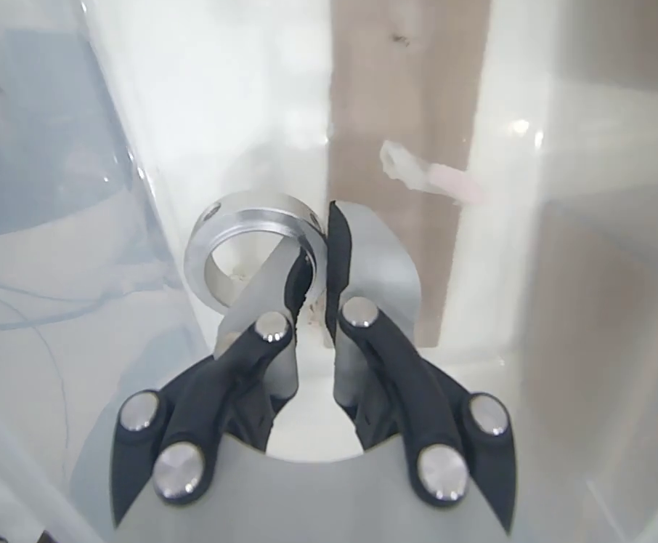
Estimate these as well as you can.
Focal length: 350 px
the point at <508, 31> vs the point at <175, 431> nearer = point at <175, 431>
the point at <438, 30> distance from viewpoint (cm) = 11.7
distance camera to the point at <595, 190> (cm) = 12.3
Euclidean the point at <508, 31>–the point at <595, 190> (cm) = 6.6
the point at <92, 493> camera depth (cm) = 11.1
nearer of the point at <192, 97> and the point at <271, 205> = point at <271, 205>
